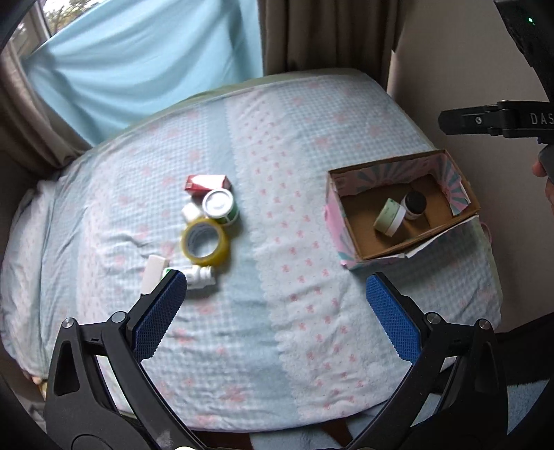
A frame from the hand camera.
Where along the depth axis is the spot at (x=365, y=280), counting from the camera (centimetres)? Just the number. 37.6
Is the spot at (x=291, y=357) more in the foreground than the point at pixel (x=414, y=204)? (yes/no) Yes.
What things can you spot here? Bed, patterned quilt, open box, small jars, tape roll, small cartons, curtains, gripper fingers
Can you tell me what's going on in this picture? A gripper's two open fingers reach over a patterned bedspread where several small containers, a roll of yellow tape and an open box are laid out.
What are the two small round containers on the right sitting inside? An open cardboard box
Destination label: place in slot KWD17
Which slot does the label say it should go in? KWD17
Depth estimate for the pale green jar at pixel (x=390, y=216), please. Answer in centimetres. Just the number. 36.2
